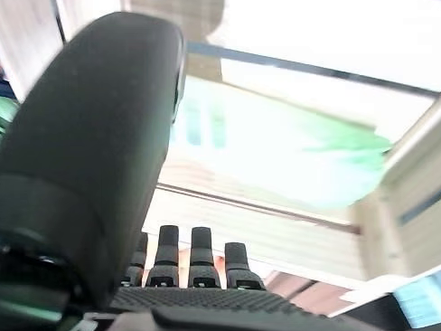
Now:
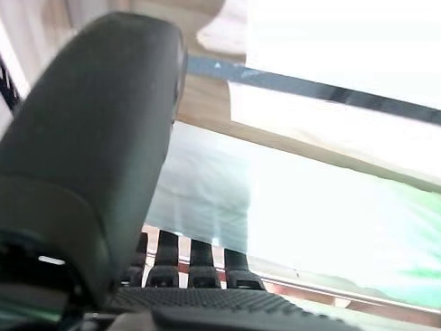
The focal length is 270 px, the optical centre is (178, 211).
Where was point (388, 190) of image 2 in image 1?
[286, 119]
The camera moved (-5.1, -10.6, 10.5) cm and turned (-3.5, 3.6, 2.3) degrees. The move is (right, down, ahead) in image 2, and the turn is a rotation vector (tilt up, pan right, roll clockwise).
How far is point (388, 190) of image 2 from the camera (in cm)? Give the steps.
In image 1: (286, 119)
Lens distortion: small
Without the rotation = (286, 119) rotated by (3.5, -3.6, -2.3) degrees = (265, 99)
Disparity in x = 265 − 388 = -123 px
Pixels from centre = 265 − 178 = 87 px
Depth = (focal length × move right − pixels from centre × move ahead) / disparity = (270 × (-5.1) − 87 × 10.5) / (-123) = (-1377 − 913.5) / (-123) = -2290.5 / (-123) = 18.6 cm
